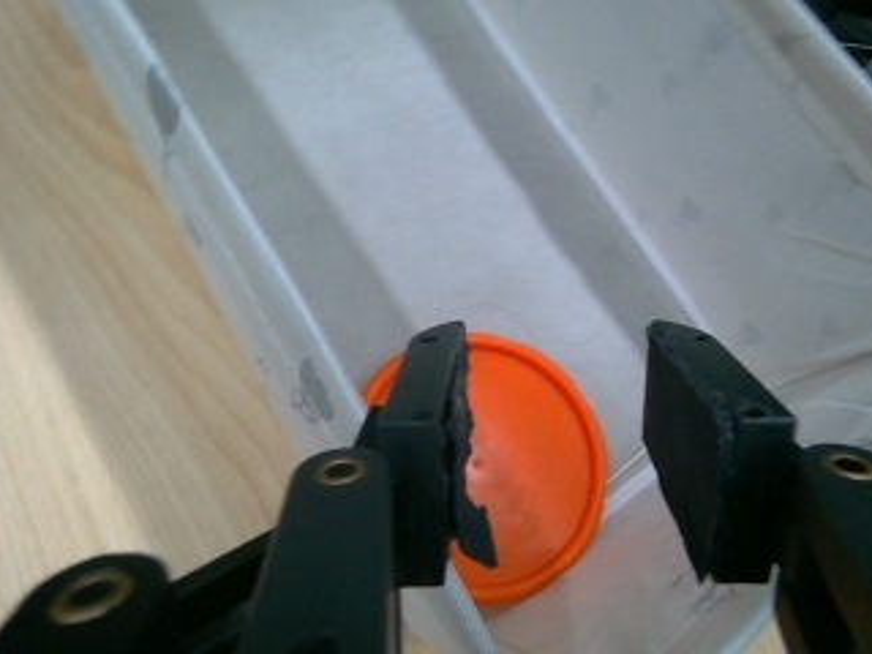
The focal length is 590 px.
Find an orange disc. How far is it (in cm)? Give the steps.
Pixel: (532, 472)
Endpoints: (524, 597), (539, 355)
Size in the image = √((539 − 524)² + (597 − 355)²) = 242 px
Real size ≈ 13.3 cm
Distance from the camera = focal length × real size ÷ size in the image = 590 × 13.3 ÷ 242 = 32.4 cm
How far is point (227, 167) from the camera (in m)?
0.367
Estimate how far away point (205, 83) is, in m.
0.381
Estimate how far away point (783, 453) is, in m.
0.072
